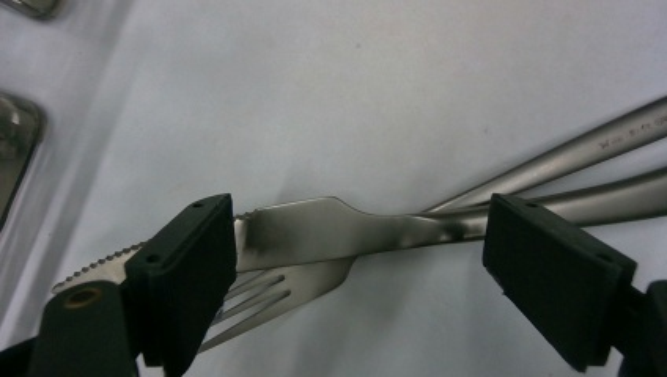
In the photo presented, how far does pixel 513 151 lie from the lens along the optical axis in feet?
0.402

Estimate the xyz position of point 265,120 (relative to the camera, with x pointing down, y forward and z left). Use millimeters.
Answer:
(-26, 127, 25)

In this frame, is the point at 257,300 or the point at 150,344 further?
the point at 257,300

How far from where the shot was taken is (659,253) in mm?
119

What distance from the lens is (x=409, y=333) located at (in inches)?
4.77

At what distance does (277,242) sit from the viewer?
4.34 inches

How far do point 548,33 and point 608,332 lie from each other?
107mm

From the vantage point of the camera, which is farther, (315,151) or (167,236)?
(315,151)

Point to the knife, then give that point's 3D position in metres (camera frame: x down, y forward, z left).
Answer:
(331,231), at (0.014, 0.111, 0.001)

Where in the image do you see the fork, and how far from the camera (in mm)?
(266, 296), 121 mm

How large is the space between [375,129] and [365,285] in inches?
2.23

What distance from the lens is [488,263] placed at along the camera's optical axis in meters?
0.091

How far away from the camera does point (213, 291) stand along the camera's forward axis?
79 millimetres

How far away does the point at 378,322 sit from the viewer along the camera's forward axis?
122 millimetres

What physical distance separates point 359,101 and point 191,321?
91 millimetres

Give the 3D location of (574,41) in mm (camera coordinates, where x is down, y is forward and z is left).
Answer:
(-54, 123, -88)

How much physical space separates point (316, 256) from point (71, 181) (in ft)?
0.328

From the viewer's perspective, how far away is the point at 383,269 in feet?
0.403
